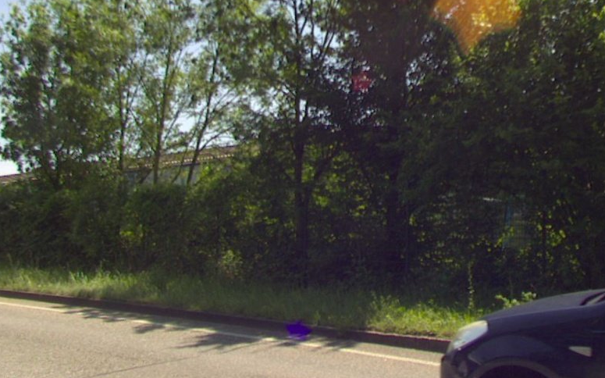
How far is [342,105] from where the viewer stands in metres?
14.3

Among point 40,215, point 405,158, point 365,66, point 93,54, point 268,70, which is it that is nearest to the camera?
point 405,158

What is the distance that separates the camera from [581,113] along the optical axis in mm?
11141

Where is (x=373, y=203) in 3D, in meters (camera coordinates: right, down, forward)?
(1.49, 0.29, 16.23)

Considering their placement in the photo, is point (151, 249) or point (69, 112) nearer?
point (151, 249)

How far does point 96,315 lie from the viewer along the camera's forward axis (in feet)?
39.5

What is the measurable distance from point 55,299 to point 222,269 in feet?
13.3

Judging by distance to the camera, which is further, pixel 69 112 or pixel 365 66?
pixel 69 112

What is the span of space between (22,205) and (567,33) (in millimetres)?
15326

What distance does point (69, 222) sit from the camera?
20.0 m

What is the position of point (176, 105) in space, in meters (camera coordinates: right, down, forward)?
(-3.47, -2.25, 21.52)

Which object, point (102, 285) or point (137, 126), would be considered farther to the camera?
point (137, 126)

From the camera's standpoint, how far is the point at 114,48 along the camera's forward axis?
59.8 ft

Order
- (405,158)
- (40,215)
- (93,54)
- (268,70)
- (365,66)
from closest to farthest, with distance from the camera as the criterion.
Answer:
(405,158) → (365,66) → (268,70) → (93,54) → (40,215)

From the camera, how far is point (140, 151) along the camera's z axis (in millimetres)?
21917

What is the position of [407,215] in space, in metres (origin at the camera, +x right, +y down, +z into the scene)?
(2.14, 0.54, 15.71)

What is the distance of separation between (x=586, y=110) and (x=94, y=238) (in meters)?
12.0

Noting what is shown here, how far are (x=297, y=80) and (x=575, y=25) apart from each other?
521 centimetres

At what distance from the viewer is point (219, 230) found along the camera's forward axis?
1645 centimetres

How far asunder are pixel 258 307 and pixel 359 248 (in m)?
5.45

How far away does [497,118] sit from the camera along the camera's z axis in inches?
478

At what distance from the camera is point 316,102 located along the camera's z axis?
1615 cm

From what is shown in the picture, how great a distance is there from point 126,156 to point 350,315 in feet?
34.4
